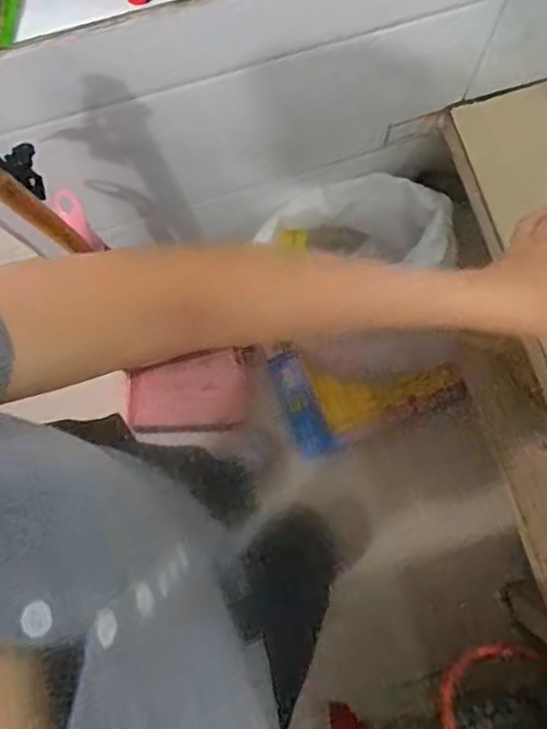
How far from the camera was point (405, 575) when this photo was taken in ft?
4.481

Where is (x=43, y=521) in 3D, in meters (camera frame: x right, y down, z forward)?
(-0.088, 0.057, 0.276)

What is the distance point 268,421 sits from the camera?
4.545 ft

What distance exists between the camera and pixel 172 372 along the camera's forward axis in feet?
4.633

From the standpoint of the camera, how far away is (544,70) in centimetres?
80.4

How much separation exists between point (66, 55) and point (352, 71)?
31.0cm

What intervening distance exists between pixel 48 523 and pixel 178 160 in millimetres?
579

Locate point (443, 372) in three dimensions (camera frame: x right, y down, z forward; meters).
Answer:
(0.322, 0.007, 1.298)

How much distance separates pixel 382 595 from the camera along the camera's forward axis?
4.484 feet

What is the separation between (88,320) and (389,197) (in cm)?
67.4

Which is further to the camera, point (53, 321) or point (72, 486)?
point (53, 321)

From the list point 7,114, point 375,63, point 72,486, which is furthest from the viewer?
point 375,63

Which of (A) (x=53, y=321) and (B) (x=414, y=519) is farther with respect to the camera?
(B) (x=414, y=519)

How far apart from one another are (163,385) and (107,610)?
1150 mm

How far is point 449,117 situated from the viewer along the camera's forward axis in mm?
843

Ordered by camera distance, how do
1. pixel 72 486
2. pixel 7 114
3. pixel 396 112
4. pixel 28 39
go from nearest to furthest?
pixel 72 486, pixel 28 39, pixel 7 114, pixel 396 112

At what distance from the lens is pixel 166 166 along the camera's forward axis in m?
0.780

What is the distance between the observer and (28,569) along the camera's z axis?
0.262 m

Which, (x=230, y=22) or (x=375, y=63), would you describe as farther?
(x=375, y=63)

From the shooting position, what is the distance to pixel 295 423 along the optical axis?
137.9 cm

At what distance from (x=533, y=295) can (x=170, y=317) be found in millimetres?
252

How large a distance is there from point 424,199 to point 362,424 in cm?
55.0

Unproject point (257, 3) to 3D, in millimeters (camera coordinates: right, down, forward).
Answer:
(-14, -302, 518)
